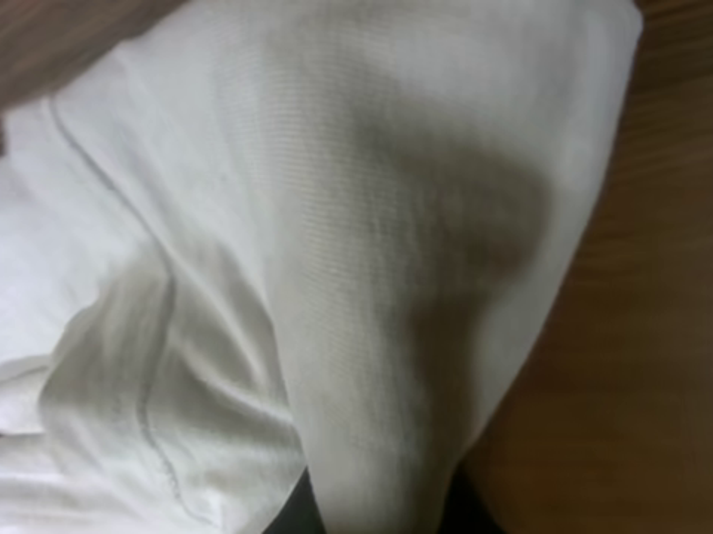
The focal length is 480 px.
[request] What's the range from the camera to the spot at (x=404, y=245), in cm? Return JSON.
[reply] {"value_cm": 8.7}
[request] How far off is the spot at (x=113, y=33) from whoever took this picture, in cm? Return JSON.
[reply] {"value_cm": 11.0}
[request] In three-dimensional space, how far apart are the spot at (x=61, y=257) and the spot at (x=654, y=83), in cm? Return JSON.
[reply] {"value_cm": 15.6}
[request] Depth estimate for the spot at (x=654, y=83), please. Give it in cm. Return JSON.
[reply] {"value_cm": 7.2}
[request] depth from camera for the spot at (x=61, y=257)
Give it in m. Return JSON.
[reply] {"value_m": 0.148}
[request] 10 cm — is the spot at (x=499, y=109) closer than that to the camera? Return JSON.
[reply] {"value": true}
